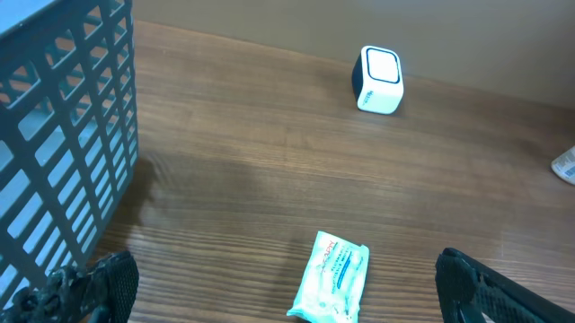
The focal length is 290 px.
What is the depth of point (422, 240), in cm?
42.7
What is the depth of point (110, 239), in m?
0.329
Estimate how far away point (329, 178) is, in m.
0.465
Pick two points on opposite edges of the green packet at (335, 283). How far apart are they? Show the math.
True size ≈ 7.2 cm
Opposite edges: (303, 273), (361, 292)
Size in the image = √((361 − 303)² + (292 − 273)²) = 61 px
